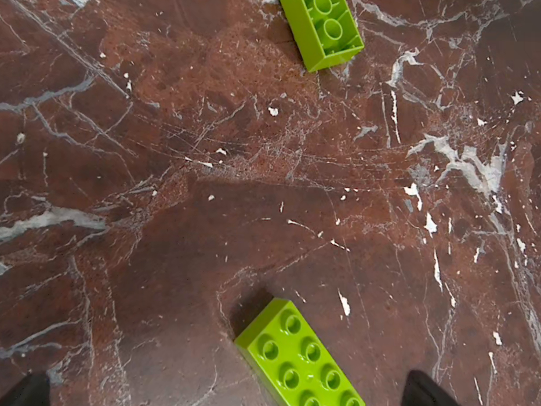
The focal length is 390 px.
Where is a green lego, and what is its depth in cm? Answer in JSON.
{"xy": [286, 355], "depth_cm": 18.6}
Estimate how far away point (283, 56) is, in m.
0.247
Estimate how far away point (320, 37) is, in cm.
23.8
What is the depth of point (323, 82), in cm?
25.3
